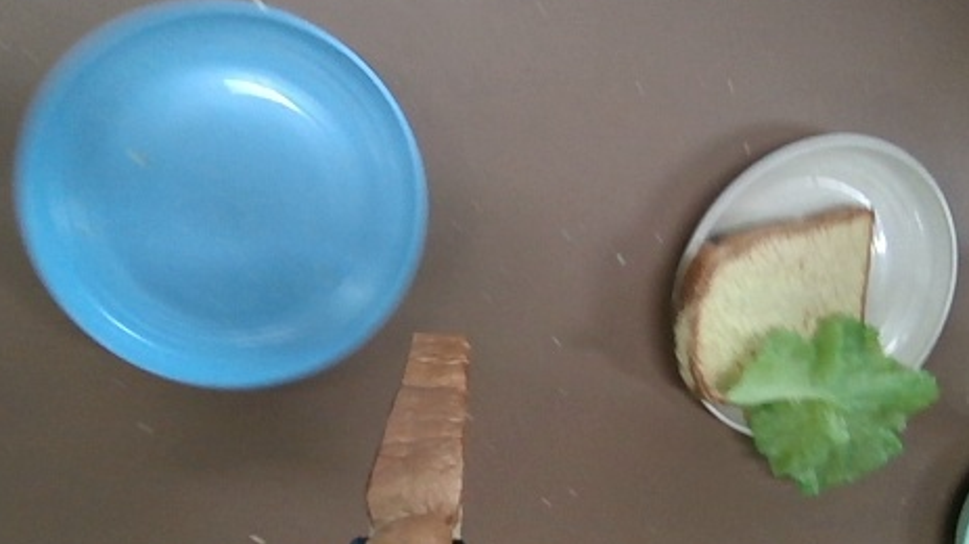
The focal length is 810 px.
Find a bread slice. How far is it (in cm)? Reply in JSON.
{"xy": [754, 281], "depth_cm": 47.9}
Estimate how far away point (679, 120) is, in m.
0.481
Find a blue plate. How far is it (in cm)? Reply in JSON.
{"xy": [220, 187], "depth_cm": 42.6}
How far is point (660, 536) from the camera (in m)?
0.567
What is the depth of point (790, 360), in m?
0.488
